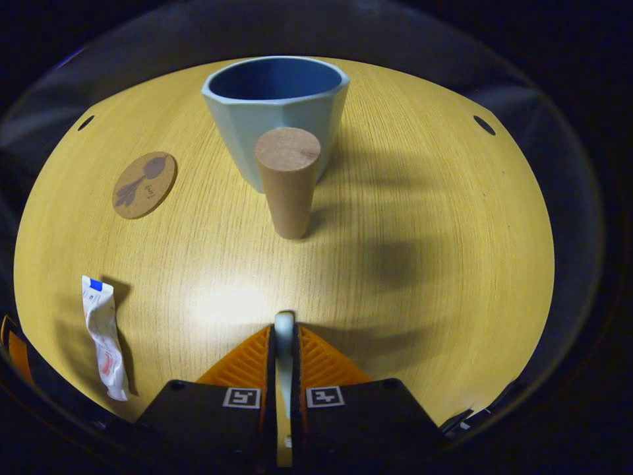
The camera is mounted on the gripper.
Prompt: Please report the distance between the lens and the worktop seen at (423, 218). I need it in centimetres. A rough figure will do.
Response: 17 cm

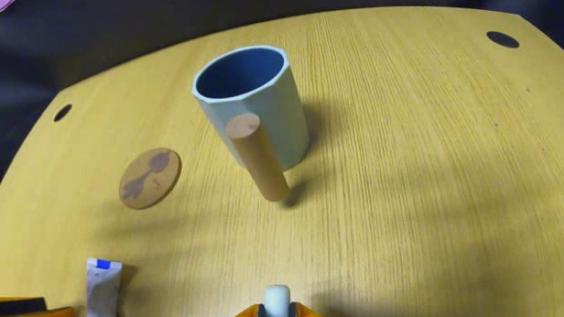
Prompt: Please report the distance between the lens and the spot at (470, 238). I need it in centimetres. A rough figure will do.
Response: 18 cm

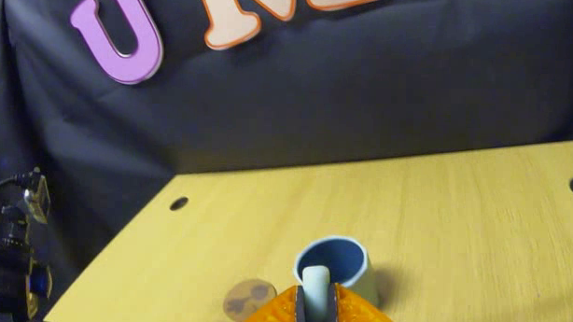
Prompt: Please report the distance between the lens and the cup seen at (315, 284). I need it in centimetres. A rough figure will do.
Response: 13 cm

